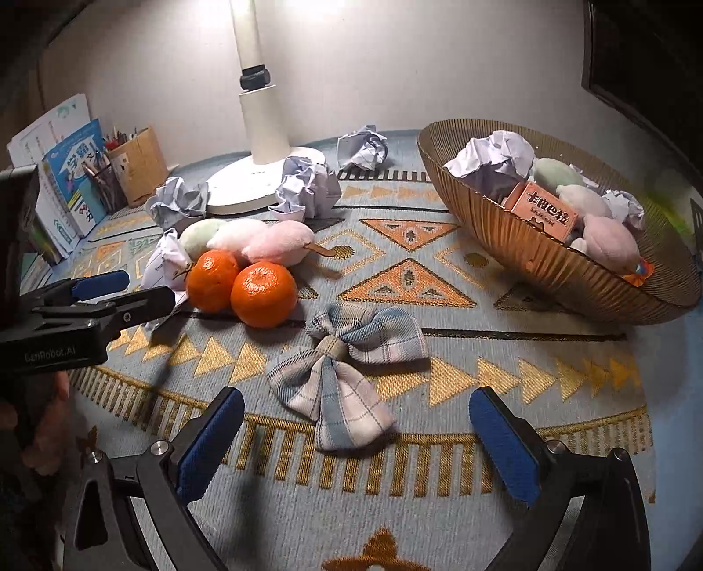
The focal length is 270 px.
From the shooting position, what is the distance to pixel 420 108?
0.896 feet

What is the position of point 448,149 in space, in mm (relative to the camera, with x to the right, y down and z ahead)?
(87, -151, 208)

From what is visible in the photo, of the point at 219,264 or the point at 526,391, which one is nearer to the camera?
the point at 526,391

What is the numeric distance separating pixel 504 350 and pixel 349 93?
1.135ft

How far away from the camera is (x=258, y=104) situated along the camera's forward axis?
22.6 cm

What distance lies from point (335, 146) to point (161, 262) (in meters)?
0.28

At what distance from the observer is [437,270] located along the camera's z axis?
7.03 inches

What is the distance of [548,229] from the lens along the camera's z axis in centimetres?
13.0

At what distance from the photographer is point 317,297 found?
170 mm

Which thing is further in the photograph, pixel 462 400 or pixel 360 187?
pixel 360 187

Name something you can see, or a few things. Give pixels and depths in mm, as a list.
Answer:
- pink box (543, 211): 131 mm
- ribbed golden bowl (527, 246): 101 mm
- plaid fabric bow (347, 374): 121 mm

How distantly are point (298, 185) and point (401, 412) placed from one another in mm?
172

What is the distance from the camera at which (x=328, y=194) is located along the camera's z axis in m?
0.21

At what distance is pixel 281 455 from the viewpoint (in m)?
0.11

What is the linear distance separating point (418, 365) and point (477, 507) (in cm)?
8.0

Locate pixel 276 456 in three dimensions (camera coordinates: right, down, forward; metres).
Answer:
(-0.037, 0.069, 0.111)

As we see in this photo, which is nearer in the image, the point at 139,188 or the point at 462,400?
the point at 462,400

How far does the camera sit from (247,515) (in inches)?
3.63
